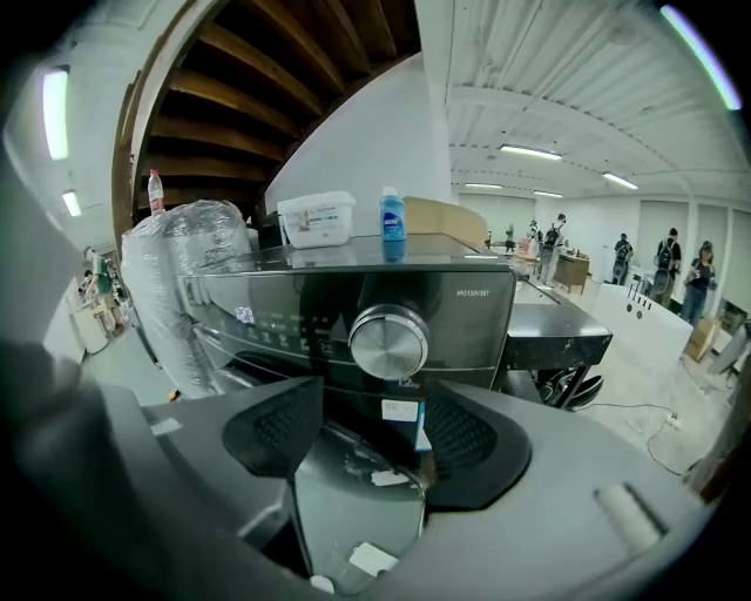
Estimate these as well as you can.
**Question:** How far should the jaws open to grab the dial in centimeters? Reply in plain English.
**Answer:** It measures about 5.9 centimeters.

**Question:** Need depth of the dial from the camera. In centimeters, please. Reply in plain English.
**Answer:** Looks like 12.9 centimeters.

